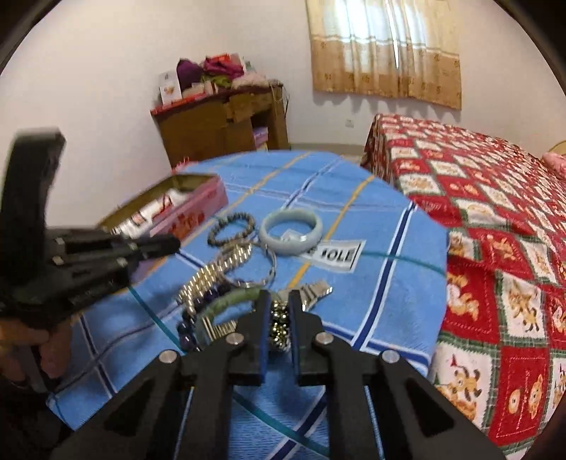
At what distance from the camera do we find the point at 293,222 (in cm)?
26.7

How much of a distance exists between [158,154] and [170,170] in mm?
172

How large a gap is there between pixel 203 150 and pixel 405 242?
1.387m

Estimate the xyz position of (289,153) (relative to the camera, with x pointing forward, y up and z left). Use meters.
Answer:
(0.450, 0.194, -0.030)

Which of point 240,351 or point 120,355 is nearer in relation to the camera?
point 240,351

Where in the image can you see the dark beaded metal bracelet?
[279,327]

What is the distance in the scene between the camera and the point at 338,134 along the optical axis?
200.2cm

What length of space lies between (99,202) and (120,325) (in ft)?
3.991

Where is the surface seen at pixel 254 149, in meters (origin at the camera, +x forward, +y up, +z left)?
(1.477, 0.666, 0.160)

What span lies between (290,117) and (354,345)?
234.9cm

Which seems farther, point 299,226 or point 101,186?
point 101,186

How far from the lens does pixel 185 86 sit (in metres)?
1.125

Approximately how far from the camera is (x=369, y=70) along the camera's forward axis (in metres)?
1.371

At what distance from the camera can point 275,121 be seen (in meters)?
1.787

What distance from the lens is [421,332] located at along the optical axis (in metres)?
0.113

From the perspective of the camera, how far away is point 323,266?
0.202 meters

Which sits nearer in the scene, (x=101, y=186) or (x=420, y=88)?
(x=101, y=186)

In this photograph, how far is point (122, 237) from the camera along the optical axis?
5.87 inches
